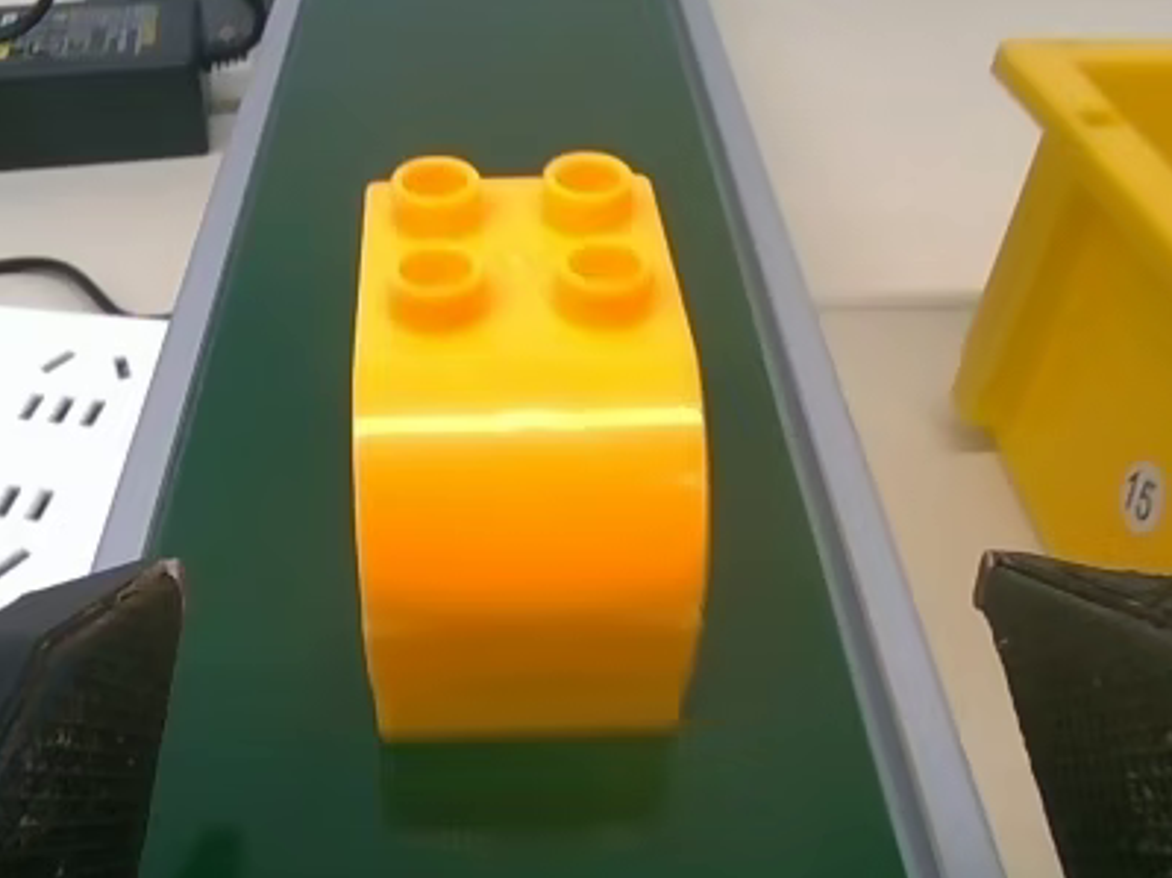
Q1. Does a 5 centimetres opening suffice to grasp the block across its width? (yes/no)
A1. Yes

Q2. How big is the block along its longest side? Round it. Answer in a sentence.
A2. In real life, the block is about 6 centimetres long.

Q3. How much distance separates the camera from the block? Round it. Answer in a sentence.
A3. The distance between the camera and the block comes out to 11 centimetres.

